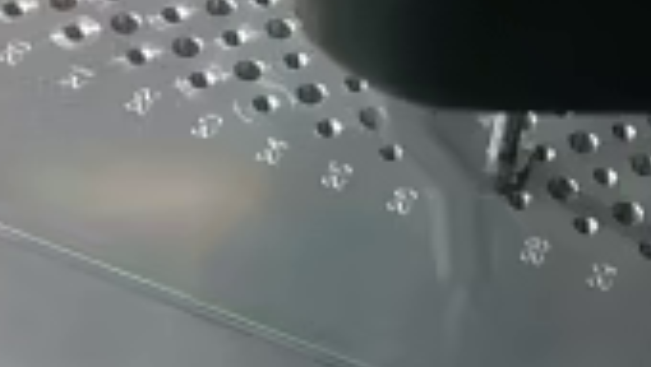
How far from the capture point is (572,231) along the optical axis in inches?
12.64

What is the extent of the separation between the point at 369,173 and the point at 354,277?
0.116 ft

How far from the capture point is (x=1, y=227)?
317 millimetres

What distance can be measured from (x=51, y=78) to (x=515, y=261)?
142 mm

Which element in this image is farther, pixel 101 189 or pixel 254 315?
pixel 101 189

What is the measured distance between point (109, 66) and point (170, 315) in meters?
0.088

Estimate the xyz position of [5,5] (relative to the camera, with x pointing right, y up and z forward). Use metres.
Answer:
(-0.093, 0.052, 0.367)

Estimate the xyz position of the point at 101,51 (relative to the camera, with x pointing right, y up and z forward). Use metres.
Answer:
(-0.064, 0.038, 0.357)

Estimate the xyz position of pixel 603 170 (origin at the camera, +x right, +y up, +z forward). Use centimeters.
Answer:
(8.1, 0.4, 33.6)

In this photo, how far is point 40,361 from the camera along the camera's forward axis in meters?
0.293

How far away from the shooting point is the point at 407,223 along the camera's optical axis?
1.055ft

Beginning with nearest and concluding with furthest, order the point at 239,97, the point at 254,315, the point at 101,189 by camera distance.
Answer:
1. the point at 254,315
2. the point at 101,189
3. the point at 239,97

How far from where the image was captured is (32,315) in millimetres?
301

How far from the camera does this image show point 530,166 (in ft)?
1.100

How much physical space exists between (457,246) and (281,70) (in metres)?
0.080

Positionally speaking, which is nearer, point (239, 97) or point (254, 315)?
point (254, 315)

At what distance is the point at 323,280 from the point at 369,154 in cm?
4.5

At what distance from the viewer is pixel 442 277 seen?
12.24 inches

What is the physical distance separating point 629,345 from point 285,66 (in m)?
0.133

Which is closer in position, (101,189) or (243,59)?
(101,189)

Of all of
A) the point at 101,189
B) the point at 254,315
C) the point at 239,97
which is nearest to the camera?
the point at 254,315

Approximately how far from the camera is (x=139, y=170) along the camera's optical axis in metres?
0.330

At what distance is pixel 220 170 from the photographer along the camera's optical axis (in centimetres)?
33.1
